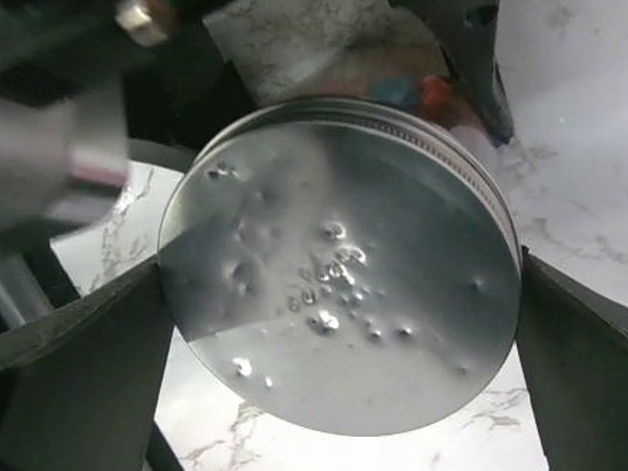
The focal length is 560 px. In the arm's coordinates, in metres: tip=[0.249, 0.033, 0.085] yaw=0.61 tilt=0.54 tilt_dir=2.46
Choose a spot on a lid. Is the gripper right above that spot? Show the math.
Lid: at (341, 259)
Spot straight below the gripper: (342, 270)
Offset right in the picture ≈ 0.004 m
Offset up in the picture ≈ 0.014 m
Picture right, in the arm's axes = (cos(yaw), sin(yaw)) = (cos(0.61), sin(0.61)) = (0.820, 0.573)
Picture up, in the arm's axes = (-sin(yaw), cos(yaw)) = (-0.573, 0.820)
Move = offset right * picture right + offset up * picture up = 0.004 * (0.820, 0.573) + 0.014 * (-0.573, 0.820) = (-0.005, 0.014) m
New position = tip + move = (0.249, 0.033) + (-0.005, 0.014) = (0.244, 0.047) m
Length of the move = sqrt((-0.005)^2 + 0.014^2) = 0.015 m
Lined up (within 0.02 m)? 0.015 < 0.02, so yes
